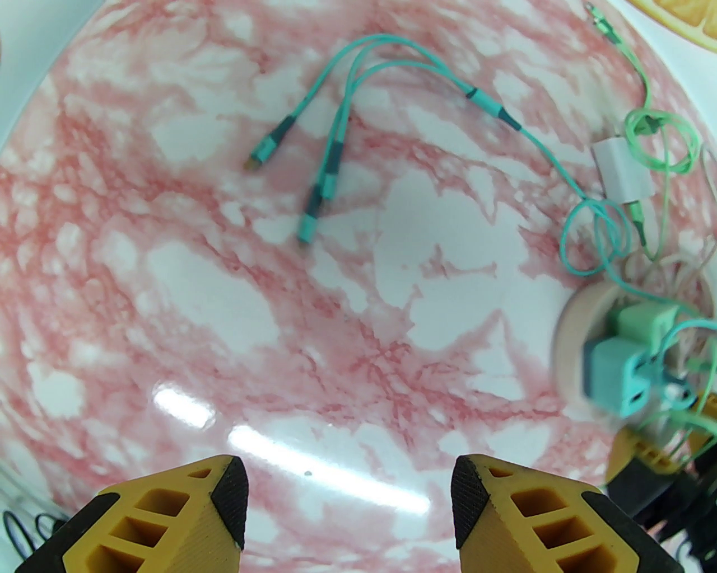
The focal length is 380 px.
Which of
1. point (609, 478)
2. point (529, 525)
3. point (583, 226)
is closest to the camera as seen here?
point (529, 525)

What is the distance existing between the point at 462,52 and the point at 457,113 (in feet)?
0.174

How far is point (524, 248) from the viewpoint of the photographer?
227 millimetres

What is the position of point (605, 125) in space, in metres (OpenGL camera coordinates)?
(0.220, 0.139, -0.238)

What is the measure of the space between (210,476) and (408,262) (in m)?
0.165

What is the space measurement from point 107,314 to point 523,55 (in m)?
0.340

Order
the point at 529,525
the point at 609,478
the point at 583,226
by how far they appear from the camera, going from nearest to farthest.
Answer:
the point at 529,525, the point at 609,478, the point at 583,226

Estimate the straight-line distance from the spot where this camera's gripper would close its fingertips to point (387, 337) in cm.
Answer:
12.7

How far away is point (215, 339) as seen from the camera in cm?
19.8

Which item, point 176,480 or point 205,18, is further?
point 205,18

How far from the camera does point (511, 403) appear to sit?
0.231 metres

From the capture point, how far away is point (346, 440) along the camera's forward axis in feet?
0.699

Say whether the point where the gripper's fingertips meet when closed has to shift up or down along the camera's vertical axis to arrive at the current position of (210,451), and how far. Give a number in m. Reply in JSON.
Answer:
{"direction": "down", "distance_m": 0.052}

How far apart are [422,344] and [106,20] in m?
0.323

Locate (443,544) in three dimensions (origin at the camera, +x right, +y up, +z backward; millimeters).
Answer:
(74, -196, -230)

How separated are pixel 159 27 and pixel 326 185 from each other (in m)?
0.169

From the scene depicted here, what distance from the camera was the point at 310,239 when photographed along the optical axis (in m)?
0.204

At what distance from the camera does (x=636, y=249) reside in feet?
0.812

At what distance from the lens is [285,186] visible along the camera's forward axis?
201 mm

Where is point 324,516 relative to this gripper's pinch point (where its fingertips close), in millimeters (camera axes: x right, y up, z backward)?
(-10, -104, -121)

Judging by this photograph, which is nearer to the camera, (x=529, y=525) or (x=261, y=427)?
(x=529, y=525)

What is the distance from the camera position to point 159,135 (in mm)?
187

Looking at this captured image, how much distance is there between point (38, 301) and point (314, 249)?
0.604 feet

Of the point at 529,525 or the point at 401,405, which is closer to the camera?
the point at 529,525

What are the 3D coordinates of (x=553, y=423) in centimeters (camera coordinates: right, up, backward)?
(15.5, -10.2, -23.9)

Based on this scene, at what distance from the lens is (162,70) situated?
0.605 feet

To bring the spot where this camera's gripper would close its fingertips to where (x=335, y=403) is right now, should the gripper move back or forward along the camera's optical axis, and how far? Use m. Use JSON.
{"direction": "forward", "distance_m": 0.119}
